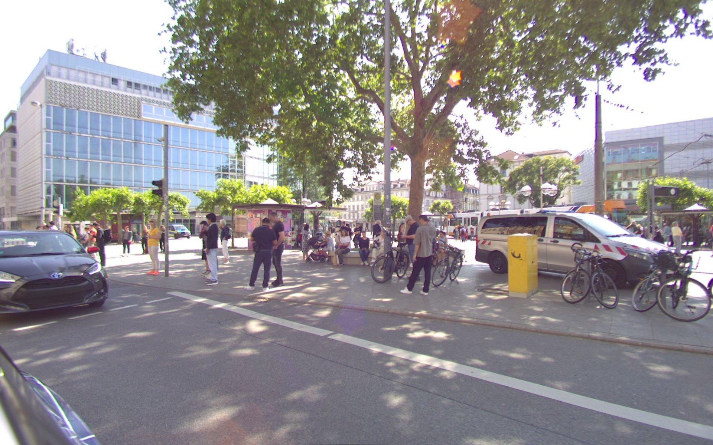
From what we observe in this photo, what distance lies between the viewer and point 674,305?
247 inches

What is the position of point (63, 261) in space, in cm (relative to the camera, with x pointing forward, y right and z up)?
(672, -522, -71)

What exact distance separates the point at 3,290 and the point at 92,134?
71.8m

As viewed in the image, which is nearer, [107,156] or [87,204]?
[87,204]

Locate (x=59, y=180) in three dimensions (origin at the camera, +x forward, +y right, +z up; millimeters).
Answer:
(61154, -48139, 6491)

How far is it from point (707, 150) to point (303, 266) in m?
58.9

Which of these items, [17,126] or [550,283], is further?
[17,126]

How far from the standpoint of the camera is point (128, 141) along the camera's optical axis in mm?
67694

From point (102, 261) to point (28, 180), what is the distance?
73042 mm

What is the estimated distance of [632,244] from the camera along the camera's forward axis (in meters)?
8.60

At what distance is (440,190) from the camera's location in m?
18.1

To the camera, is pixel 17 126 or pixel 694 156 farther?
pixel 17 126

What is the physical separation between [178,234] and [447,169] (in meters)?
42.4

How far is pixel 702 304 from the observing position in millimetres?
6142

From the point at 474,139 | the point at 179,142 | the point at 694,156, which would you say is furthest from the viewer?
the point at 179,142

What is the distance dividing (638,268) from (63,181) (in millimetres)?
75988

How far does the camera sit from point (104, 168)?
215 ft

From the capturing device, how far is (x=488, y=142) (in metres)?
14.6

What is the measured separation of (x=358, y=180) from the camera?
1685 centimetres

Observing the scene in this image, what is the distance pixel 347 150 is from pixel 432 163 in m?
4.22

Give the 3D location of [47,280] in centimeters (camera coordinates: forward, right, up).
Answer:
(653, -535, -102)

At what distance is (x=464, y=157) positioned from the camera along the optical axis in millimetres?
14928

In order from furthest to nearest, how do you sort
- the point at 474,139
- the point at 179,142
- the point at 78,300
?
1. the point at 179,142
2. the point at 474,139
3. the point at 78,300
